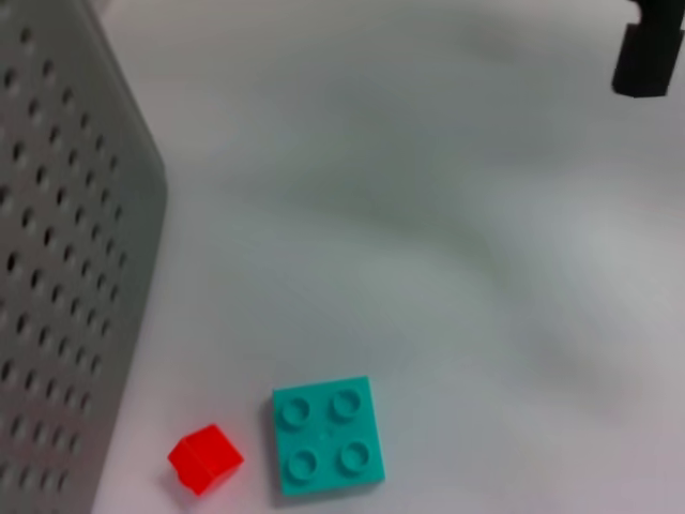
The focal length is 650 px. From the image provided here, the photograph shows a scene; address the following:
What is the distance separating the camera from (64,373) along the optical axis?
16.3cm

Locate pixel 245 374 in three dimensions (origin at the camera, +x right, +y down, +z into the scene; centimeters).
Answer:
(-3.0, 3.7, 21.6)

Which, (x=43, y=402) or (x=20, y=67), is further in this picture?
(x=43, y=402)

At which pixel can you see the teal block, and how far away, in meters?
(326,433), 0.199 meters

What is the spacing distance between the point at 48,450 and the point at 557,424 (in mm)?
147

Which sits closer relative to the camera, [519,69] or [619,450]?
[619,450]

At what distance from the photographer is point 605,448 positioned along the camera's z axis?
0.668 ft

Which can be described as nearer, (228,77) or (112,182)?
(112,182)

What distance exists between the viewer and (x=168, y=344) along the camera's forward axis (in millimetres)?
221

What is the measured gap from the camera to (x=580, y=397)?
209 millimetres

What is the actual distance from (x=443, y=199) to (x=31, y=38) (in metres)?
0.146

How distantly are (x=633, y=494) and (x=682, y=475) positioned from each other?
0.054 ft

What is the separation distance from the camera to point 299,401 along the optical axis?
20.2cm

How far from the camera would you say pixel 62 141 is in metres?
0.149

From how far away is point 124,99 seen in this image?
18.2cm

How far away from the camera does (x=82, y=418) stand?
0.176 metres

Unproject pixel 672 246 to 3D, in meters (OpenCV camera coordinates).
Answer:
(0.116, -0.005, 0.227)

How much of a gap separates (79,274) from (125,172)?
3.6 cm
